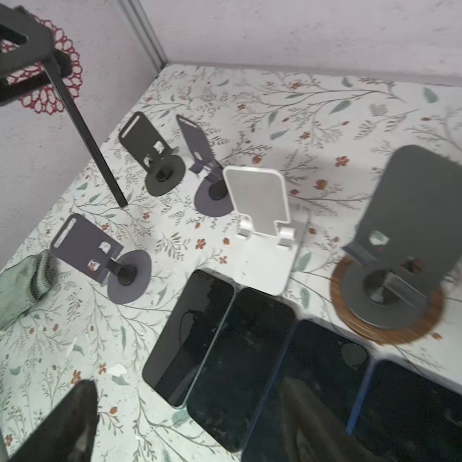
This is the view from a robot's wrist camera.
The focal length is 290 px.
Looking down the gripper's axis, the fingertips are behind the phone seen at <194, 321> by 20.9 cm.
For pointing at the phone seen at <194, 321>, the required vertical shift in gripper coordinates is down.
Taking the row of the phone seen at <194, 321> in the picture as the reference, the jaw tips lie below it.
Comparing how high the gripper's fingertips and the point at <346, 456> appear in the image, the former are higher.
